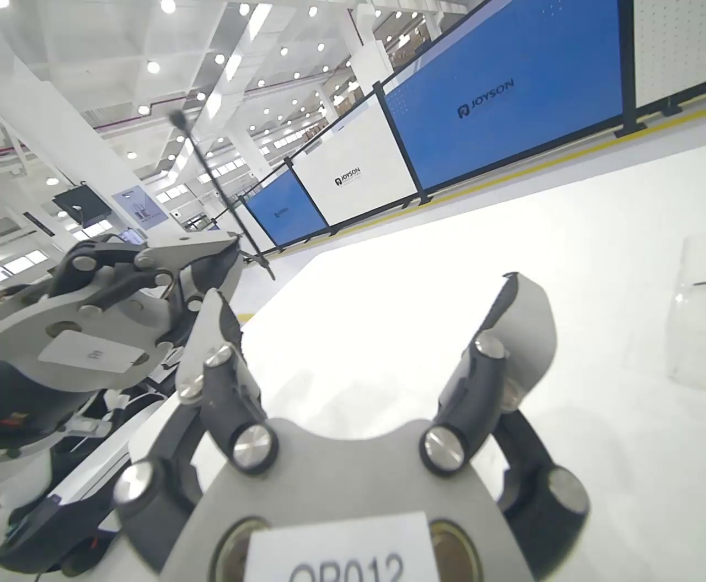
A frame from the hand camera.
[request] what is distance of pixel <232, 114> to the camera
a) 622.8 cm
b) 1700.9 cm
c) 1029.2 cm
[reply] a) 622.8 cm
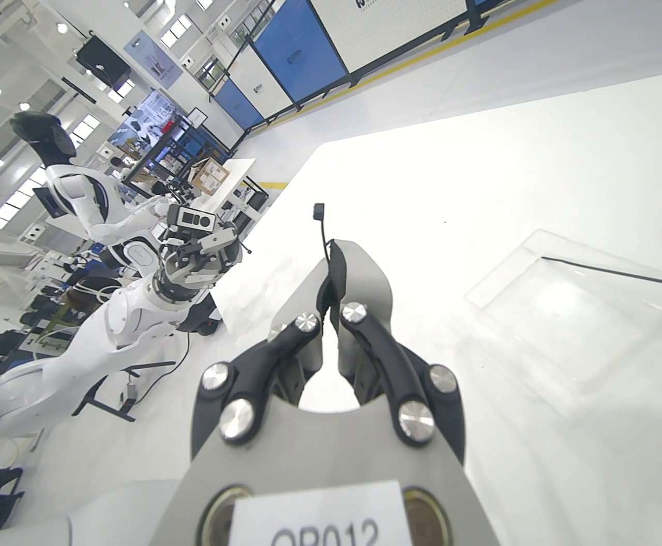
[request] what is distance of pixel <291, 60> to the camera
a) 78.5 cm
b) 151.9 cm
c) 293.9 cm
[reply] c) 293.9 cm
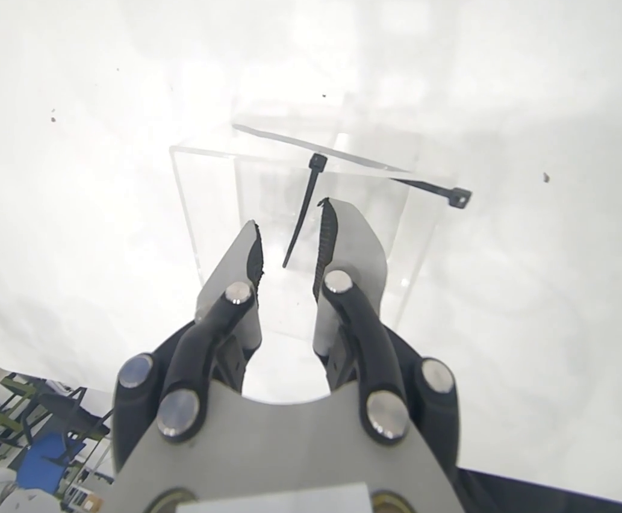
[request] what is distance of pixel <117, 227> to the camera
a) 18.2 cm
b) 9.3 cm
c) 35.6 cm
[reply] a) 18.2 cm
